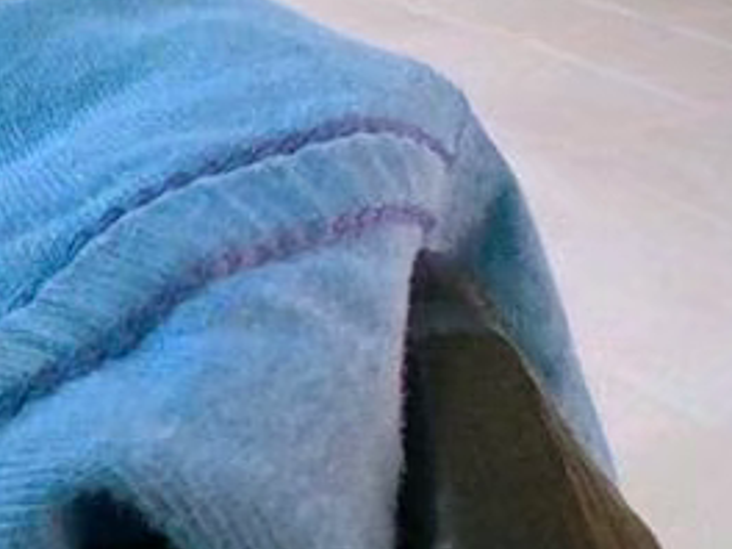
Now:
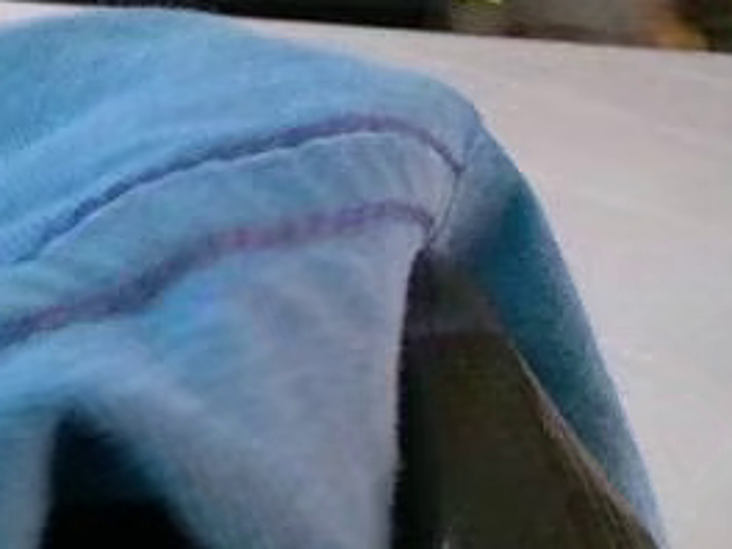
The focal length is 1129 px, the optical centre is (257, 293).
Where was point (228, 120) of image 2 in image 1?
on the gripper
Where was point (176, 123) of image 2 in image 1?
on the gripper
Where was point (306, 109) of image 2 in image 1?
on the gripper
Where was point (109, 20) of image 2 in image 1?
on the gripper
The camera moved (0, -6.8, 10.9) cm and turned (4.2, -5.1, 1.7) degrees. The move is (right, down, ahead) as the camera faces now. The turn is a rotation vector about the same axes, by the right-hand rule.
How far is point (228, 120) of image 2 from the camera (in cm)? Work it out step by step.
Same point in image 1: it moves with the camera, so can't triangulate
Depth ≈ 7.8 cm
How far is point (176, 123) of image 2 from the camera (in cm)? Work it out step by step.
Same point in image 1: it moves with the camera, so can't triangulate
Depth ≈ 7.9 cm
